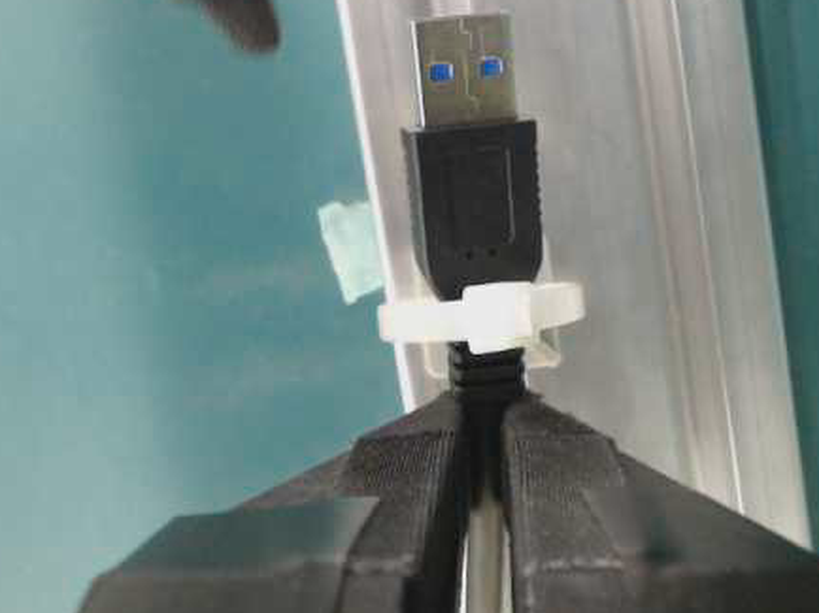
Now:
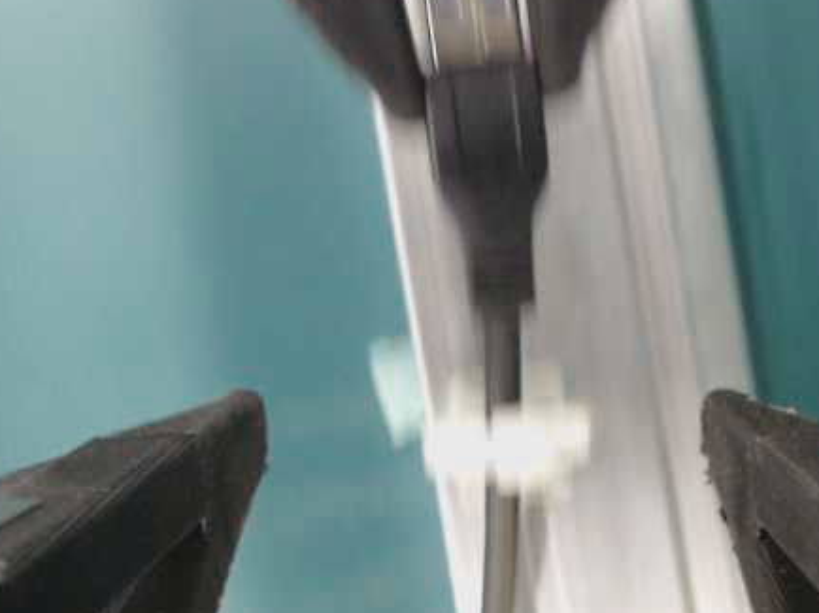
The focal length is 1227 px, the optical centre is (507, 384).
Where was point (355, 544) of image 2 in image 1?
[298, 426]
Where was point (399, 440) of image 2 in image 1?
[350, 305]
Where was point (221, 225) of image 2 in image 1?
[134, 37]
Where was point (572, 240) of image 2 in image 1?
[565, 66]
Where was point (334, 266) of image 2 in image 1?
[273, 93]
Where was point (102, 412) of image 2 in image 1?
out of view
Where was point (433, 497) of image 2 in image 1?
[390, 373]
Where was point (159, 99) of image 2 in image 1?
out of view
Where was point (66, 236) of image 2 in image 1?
out of view
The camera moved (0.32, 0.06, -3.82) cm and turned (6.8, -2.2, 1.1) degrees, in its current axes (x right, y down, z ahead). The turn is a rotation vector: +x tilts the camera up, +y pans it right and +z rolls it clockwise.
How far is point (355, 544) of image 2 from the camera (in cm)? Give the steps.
In image 1: (298, 426)
Lens distortion: small
Corrected for the turn = (298, 426) rotated by (-6.8, 2.2, -1.1) degrees = (346, 576)
Parallax in y = 576 − 544 = 32 px
Pixels from centre = 576 − 384 = 192 px
Depth = (focal length × move down − pixels from centre × move ahead) ÷ parallax = (1227 × 0.06 − 192 × (-3.82)) ÷ 32 = (73.62 − (-733.44)) ÷ 32 = 807.06 ÷ 32 = 25.2 cm
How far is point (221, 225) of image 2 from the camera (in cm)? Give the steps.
In image 1: (134, 37)
Lens distortion: small
Corrected for the turn = (134, 37) rotated by (-6.8, 2.2, -1.1) degrees = (189, 199)
Parallax in x = 189 − 221 = -32 px
Pixels from centre = 189 − 507 = -318 px
Depth = (focal length × move right − pixels from centre × move ahead) ÷ parallax = (1227 × 0.32 − (-318) × (-3.82)) ÷ (-32) = (392.64 − 1214.76) ÷ (-32) = -822.12 ÷ (-32) = 25.7 cm
